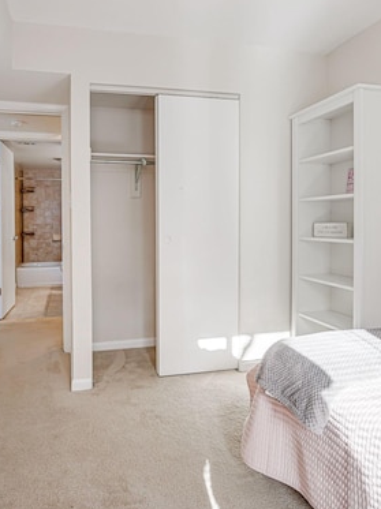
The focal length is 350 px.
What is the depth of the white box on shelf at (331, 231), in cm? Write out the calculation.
Endpoints: (312, 229), (349, 230)
Real span ≈ 26.0 cm
Apparent span = √((349 − 312)² + (230 − 229)²) = 37 px
Distance from the camera = focal length × real span ÷ apparent span = 350 × 26.0 ÷ 37 = 245.9 cm
